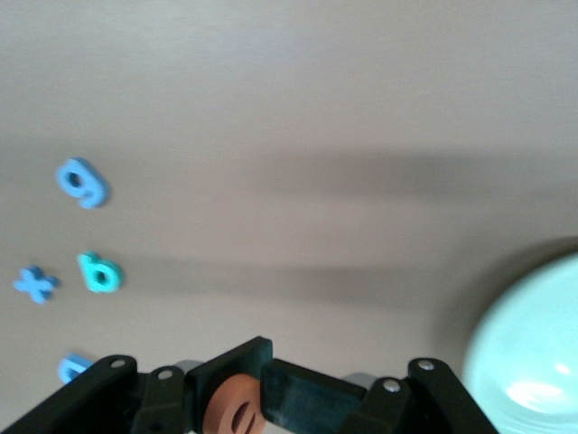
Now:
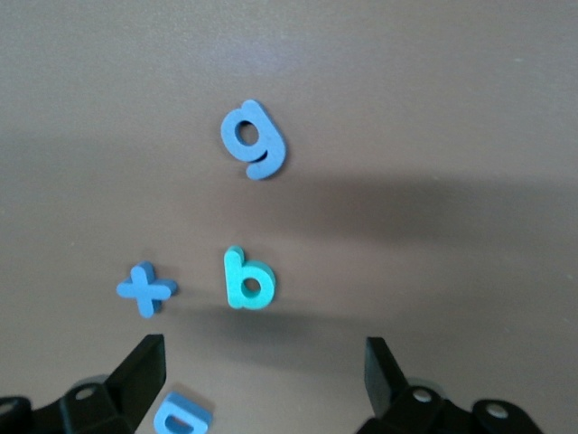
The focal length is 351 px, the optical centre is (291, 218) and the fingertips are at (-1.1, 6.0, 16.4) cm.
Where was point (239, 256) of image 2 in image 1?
[89, 257]
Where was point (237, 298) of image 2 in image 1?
[94, 285]
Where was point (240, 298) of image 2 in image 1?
[95, 285]
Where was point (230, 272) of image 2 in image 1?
[85, 268]
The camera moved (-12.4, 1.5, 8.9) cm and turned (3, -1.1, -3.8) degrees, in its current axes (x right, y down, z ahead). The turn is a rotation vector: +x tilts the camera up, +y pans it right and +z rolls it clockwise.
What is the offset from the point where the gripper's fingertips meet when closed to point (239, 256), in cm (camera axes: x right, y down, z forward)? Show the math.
In image 1: (89, 257)
Lens distortion: small
With the camera's turn undone = (89, 257) rotated by (-3, 1.1, 3.8) degrees = (94, 262)
Shift in x = 94 - 239 = -145 px
Pixels from centre = 94 - 291 = -197 px
Depth = (focal length * move right - pixels from centre * move ahead) / shift = (351 * (-12.4) - (-197) * 8.9) / (-145) = (-4352.4 - (-1753.3)) / (-145) = -2599.1 / (-145) = 17.9 cm
Right of the camera = (x - centre x) * depth / focal length = (239 - 291) * 17.9 / 351 = -2.7 cm
Down from the camera = (y - centre y) * depth / focal length = (256 - 218) * 17.9 / 351 = 1.9 cm
Offset = (right, down, depth) - fingertips = (-2.7, 1.9, 17.9) - (-1.1, 6.0, 16.4) = (-1.6, -4.1, 1.5) cm
Is that point where the fingertips would close? no
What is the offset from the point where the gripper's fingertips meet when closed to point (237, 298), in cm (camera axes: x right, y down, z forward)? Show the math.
In image 1: (94, 285)
Lens distortion: small
With the camera's turn undone = (94, 285) rotated by (-3, 1.1, 3.8) degrees = (96, 290)
Shift in x = 96 - 237 = -141 px
Pixels from centre = 96 - 291 = -195 px
Depth = (focal length * move right - pixels from centre * move ahead) / shift = (351 * (-12.4) - (-195) * 8.9) / (-141) = (-4352.4 - (-1735.5)) / (-141) = -2616.9 / (-141) = 18.6 cm
Right of the camera = (x - centre x) * depth / focal length = (237 - 291) * 18.6 / 351 = -2.9 cm
Down from the camera = (y - centre y) * depth / focal length = (298 - 218) * 18.6 / 351 = 4.2 cm
Offset = (right, down, depth) - fingertips = (-2.9, 4.2, 18.6) - (-1.1, 6.0, 16.4) = (-1.8, -1.8, 2.2) cm
Is that point where the fingertips would close? no
